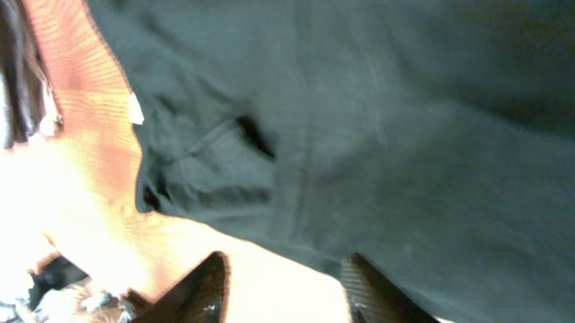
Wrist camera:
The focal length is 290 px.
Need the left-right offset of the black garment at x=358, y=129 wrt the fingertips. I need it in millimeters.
43 mm to the right

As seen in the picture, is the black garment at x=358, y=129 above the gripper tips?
yes

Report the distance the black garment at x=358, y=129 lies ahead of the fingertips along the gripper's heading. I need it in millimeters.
94 mm

